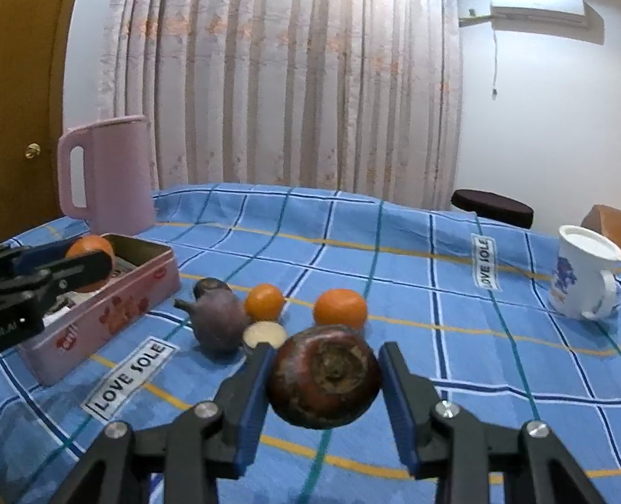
Input: Can you tell how far the purple fruit at [217, 319] is from the camera? Reply in plain English.
Output: The depth is 22.0 centimeters.
Input: Can you tell how far the white mug at [583, 273] is from the camera? Reply in plain English.
Output: The depth is 25.5 centimeters.
Input: Can you tell how far the blue checked cloth at [511, 382] is from the camera? Reply in plain English.
Output: The depth is 19.3 centimeters.
Input: Can you tell how far the dark brown round fruit at [323, 377] is from the camera? Reply in plain English.
Output: The depth is 9.6 centimeters.
Input: Can you tell how far pixel [553, 303] is from the camera? Reply in plain English.
Output: The depth is 30.4 centimeters.
Input: Can you tell how far pixel [169, 440] is from the camera? Reply in plain English.
Output: The depth is 5.9 centimeters.
